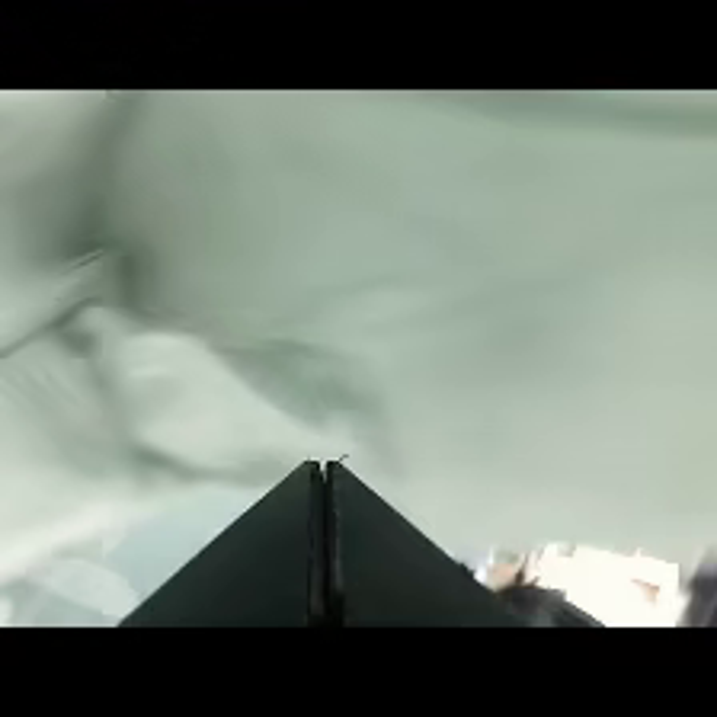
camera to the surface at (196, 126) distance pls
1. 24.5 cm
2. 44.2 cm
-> 1
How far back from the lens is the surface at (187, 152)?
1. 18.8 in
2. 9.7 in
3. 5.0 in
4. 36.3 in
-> 2
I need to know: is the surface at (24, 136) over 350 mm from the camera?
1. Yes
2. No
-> 2
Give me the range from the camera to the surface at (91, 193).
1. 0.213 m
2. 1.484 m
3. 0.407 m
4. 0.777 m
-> 1
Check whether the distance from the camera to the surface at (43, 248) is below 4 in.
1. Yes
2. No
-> 2
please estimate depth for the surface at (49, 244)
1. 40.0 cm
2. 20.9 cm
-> 2
